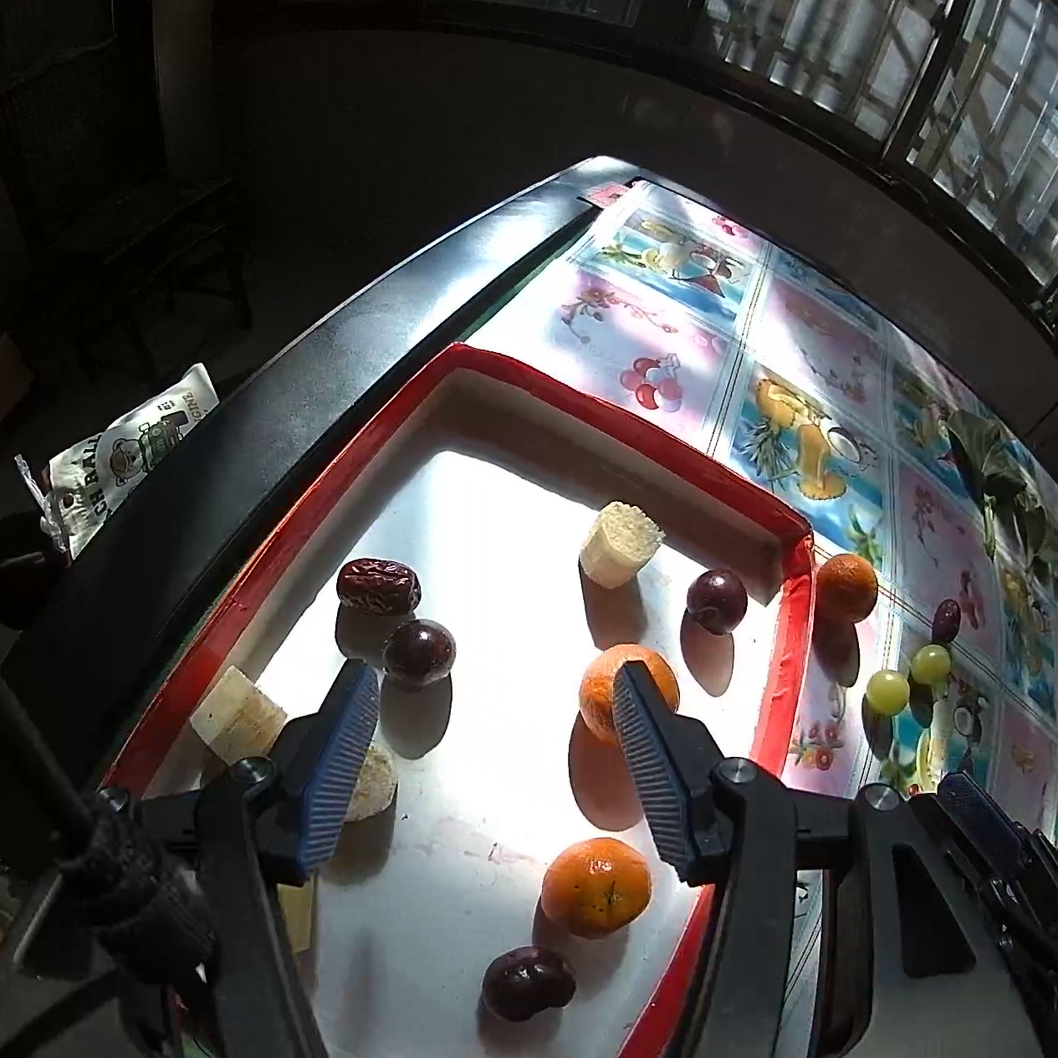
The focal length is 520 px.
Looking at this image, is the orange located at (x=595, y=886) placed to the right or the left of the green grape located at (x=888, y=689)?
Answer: Left.
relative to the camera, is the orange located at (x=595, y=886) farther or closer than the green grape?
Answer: Closer.
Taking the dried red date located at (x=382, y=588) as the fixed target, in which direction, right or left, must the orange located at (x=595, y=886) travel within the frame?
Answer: Left.
